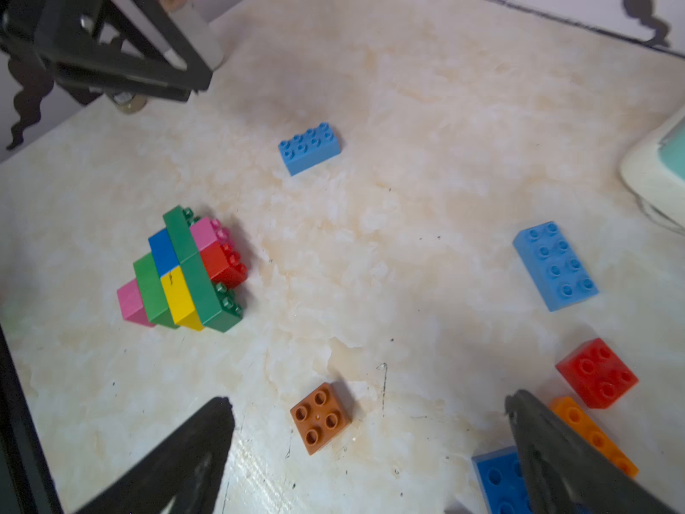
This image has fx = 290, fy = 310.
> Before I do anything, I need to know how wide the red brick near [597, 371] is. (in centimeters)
3.6 cm
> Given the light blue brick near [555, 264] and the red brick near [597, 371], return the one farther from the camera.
The light blue brick
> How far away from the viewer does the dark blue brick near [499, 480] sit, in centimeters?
18.0 cm
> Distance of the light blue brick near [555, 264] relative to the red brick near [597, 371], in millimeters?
75 mm
